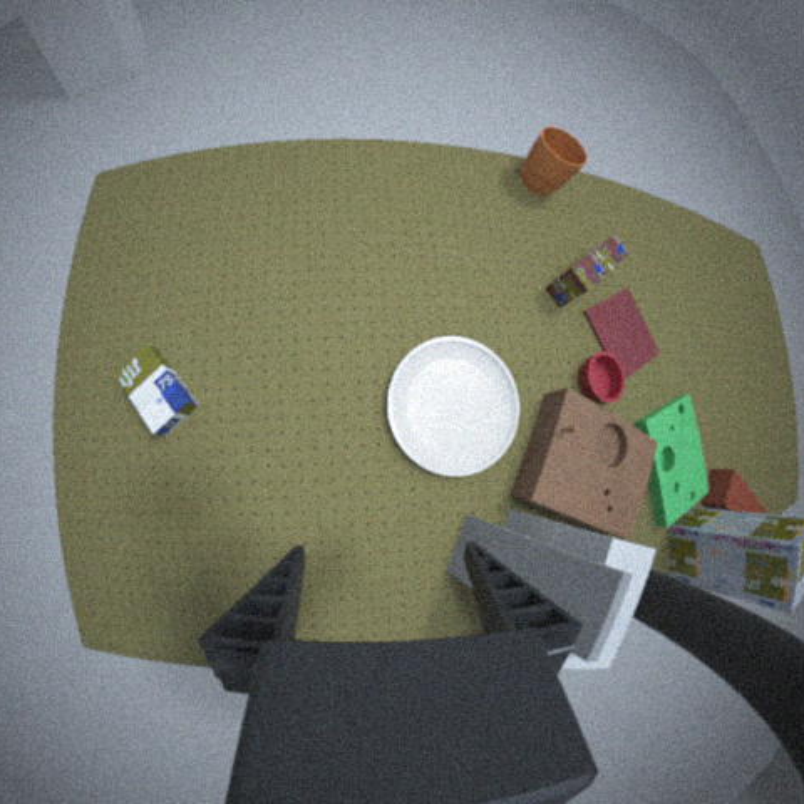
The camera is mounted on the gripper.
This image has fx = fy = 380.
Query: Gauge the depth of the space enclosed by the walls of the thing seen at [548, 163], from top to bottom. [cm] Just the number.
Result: 8
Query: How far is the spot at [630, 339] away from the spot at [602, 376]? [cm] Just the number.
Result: 8
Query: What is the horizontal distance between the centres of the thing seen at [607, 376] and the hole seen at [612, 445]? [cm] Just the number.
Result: 8
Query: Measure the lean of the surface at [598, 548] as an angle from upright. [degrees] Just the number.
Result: 0
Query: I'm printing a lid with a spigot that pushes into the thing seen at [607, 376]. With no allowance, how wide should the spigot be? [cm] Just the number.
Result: 5
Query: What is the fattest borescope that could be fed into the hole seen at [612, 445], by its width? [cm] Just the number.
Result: 5
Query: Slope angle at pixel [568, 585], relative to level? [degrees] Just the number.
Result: 78
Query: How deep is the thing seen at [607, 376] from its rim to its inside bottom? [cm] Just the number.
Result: 2
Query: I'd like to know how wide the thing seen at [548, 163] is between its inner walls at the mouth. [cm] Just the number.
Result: 7
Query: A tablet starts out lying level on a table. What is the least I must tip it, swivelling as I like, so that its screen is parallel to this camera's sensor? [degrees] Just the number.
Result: 13
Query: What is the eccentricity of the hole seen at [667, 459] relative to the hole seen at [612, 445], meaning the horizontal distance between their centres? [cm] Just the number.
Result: 14
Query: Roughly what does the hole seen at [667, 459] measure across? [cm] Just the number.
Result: 3
